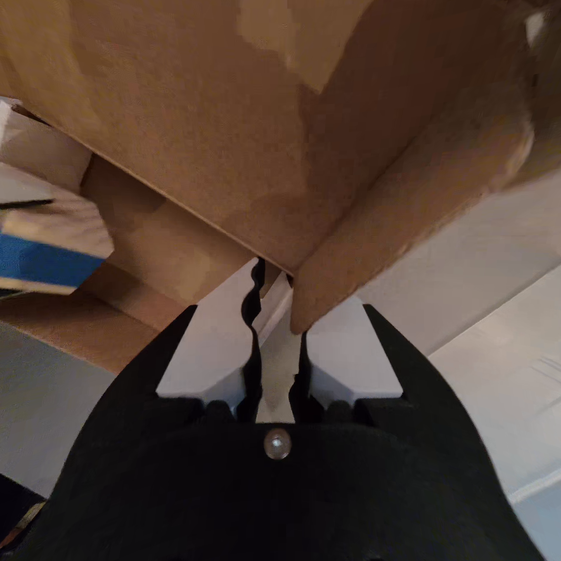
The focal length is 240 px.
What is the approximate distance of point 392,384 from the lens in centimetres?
6.5

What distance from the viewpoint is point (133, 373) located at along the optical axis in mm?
67

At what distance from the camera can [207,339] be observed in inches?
3.07

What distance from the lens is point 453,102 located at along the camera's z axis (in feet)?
0.226

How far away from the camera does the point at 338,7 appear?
6.6 cm

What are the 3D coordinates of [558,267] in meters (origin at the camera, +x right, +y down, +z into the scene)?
(0.213, -0.010, 0.181)

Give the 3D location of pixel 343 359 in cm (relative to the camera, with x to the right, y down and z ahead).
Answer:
(1.9, 2.4, 7.2)

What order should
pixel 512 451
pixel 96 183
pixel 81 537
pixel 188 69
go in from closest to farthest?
pixel 81 537 < pixel 188 69 < pixel 512 451 < pixel 96 183

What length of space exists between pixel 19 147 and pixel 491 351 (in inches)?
11.68

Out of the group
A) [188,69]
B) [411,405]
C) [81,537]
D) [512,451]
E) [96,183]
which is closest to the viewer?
[81,537]

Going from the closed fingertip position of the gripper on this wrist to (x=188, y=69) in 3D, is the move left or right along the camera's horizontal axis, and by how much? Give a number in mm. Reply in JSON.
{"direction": "left", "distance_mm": 34}

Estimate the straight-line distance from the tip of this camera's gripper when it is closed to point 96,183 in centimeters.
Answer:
13.2

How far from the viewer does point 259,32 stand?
74mm

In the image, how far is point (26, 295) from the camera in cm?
14.5

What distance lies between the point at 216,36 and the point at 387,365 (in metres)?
0.118

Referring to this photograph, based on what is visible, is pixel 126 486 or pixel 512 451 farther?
pixel 512 451

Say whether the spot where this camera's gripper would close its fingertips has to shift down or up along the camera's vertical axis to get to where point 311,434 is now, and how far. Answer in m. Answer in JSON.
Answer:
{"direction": "down", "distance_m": 0.048}

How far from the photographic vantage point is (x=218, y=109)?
0.089 meters

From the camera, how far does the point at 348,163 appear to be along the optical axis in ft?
0.286

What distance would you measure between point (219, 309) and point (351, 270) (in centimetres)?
5.1

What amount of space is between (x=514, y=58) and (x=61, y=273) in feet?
0.580

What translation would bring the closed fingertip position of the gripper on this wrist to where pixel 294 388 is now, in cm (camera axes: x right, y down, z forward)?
(1.2, 10.9, 5.3)

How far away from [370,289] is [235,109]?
5.81 inches

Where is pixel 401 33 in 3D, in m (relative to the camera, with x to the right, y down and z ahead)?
(0.034, -0.068, 0.065)

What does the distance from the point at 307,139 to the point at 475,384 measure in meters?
0.181

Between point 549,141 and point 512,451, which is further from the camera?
point 512,451
